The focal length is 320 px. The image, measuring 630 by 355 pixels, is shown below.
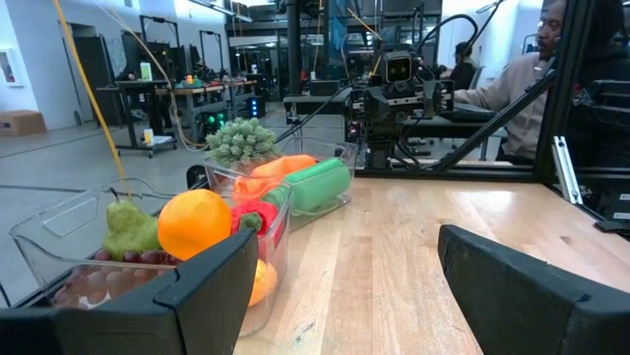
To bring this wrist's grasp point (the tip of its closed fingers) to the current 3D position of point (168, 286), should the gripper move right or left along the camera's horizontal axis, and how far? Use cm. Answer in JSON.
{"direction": "left", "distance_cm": 4.1}

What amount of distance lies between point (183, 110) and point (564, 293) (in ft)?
16.630

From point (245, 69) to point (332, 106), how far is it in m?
4.646

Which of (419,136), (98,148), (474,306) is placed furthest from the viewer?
(98,148)

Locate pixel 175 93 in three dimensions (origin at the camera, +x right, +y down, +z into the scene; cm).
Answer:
(-191.3, -118.2, 427.0)

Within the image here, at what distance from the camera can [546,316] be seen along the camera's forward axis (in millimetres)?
62

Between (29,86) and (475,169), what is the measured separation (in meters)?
6.597

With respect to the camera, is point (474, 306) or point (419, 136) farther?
point (419, 136)

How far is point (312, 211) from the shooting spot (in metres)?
0.553

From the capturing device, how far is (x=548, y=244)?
1.491ft

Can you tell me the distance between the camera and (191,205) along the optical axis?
308 mm

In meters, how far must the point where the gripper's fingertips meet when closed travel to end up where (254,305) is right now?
0.269

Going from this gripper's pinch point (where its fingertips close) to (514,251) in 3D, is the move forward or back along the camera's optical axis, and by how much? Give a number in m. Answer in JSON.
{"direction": "back", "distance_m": 0.027}

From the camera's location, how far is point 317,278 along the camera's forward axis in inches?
15.38

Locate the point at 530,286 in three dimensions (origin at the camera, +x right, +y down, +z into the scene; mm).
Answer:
(45, 22, 66)

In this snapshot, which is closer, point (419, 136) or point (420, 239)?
point (420, 239)

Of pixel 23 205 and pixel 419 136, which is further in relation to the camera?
pixel 23 205

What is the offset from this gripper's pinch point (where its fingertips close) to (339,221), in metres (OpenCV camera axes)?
(0.026, 0.049, 0.428)

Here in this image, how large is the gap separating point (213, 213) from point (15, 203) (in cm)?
359.6

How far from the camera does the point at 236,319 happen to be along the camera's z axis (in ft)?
0.283

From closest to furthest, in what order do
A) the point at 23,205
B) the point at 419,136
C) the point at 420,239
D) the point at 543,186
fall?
the point at 420,239 → the point at 543,186 → the point at 419,136 → the point at 23,205

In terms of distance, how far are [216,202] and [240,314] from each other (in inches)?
10.21

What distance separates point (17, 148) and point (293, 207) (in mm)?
6052

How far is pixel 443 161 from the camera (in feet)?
2.372

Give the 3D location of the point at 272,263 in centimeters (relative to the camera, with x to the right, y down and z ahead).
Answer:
(-5.1, 9.3, 35.8)

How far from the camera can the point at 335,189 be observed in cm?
58.1

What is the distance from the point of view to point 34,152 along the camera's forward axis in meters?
4.476
